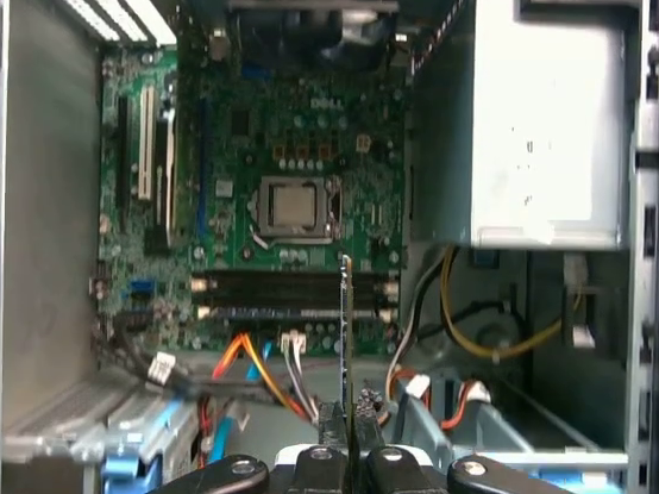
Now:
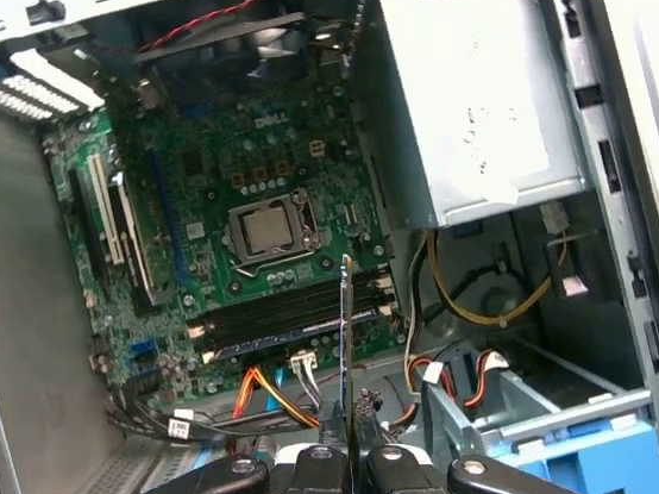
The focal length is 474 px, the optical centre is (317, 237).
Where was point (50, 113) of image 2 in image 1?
[118, 37]
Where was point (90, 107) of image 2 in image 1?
[158, 43]
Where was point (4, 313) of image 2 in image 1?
[26, 212]
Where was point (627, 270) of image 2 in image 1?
[638, 335]
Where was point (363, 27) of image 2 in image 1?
[444, 39]
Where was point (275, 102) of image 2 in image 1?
[335, 88]
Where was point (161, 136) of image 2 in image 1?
[218, 89]
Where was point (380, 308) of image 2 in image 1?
[380, 313]
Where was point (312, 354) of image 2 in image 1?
[303, 338]
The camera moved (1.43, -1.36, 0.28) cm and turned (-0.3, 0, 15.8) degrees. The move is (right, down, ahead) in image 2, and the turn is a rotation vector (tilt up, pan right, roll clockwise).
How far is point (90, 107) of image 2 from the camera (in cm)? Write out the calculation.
Same point in image 1: (158, 43)
Lens distortion: small
Without the rotation = (158, 43) rotated by (0.3, 0, -15.8) degrees = (110, 91)
Shift in x = 110 - 90 = 20 px
Pixels from centre = 110 - 317 = -207 px
Depth = (focal length * move right - pixels from centre * move ahead) / shift = (474 * 1.43 - (-207) * 0.28) / 20 = (677.82 - (-57.96)) / 20 = 735.78 / 20 = 36.8 cm
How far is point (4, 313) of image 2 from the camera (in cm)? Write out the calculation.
Same point in image 1: (26, 212)
Lens distortion: small
Without the rotation = (26, 212) rotated by (0.3, 0, -15.8) degrees = (30, 290)
Shift in x = 30 - 4 = 26 px
Pixels from centre = 30 - 317 = -287 px
Depth = (focal length * move right - pixels from centre * move ahead) / shift = (474 * 1.43 - (-287) * 0.28) / 26 = (677.82 - (-80.36)) / 26 = 758.18 / 26 = 29.2 cm
